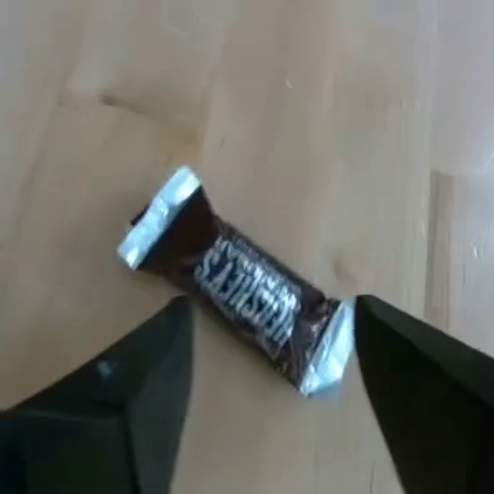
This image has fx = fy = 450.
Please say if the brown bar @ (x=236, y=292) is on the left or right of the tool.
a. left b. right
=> a
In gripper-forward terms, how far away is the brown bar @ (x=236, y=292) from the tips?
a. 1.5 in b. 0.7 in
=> b
